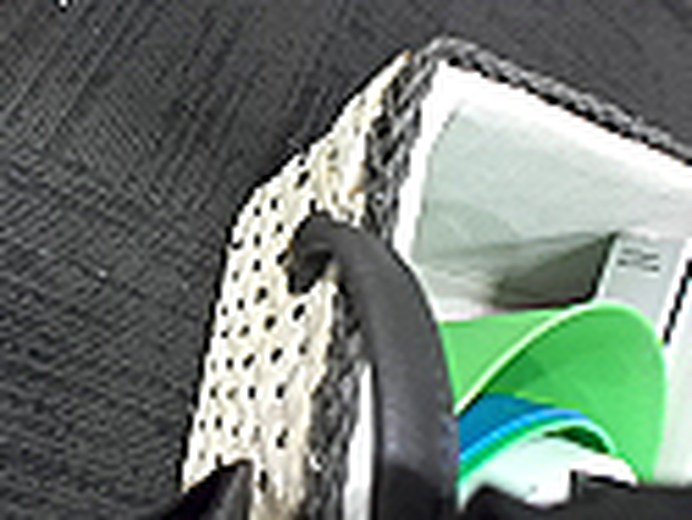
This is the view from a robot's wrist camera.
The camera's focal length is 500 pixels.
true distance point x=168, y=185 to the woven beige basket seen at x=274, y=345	6.0 inches
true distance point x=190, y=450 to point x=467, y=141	8.1 inches
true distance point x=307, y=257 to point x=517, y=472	4.1 inches
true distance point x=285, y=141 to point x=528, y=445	9.5 inches
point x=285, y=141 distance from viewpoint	13.3 inches
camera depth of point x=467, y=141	8.4 inches
